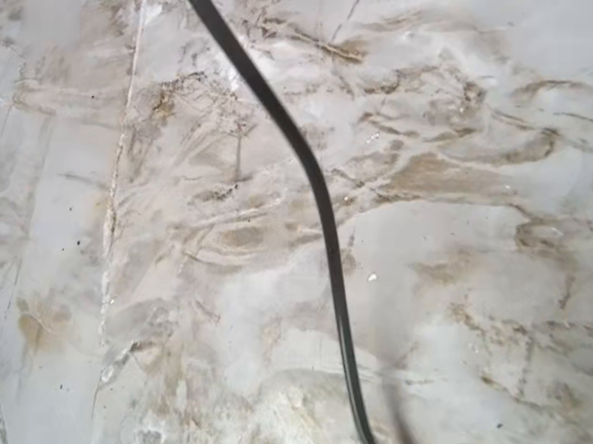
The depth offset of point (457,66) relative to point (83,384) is -6.7 cm.
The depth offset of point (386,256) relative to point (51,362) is -9.5 cm.
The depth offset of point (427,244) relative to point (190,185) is -8.5 cm.
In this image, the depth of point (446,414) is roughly 18.9 cm.
